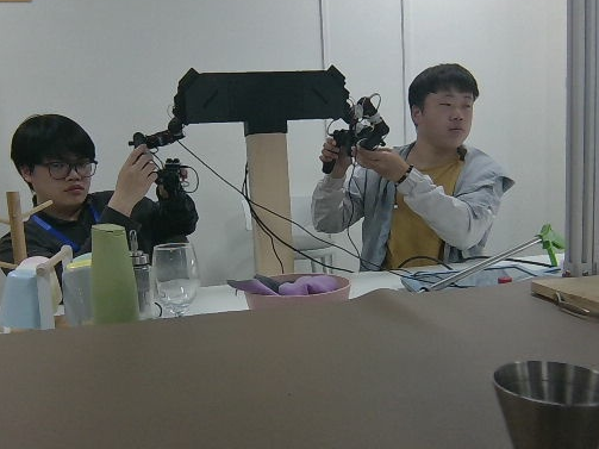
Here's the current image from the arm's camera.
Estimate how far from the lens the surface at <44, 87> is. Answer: That's 242.6 centimeters.
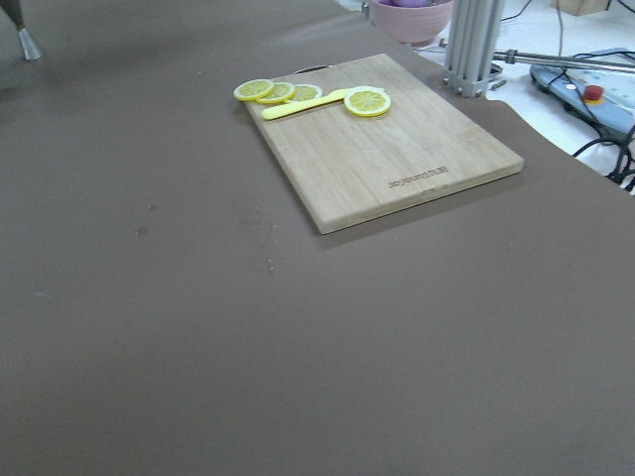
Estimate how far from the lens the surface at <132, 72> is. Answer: That's 75.9 centimeters.
